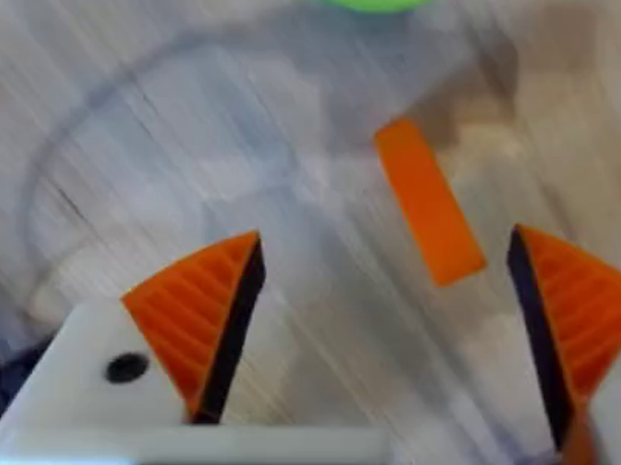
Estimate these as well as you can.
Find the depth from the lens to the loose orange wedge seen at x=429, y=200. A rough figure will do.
Looks like 20 centimeters.

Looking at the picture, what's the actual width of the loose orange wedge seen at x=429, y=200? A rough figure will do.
Looks like 2 centimeters.

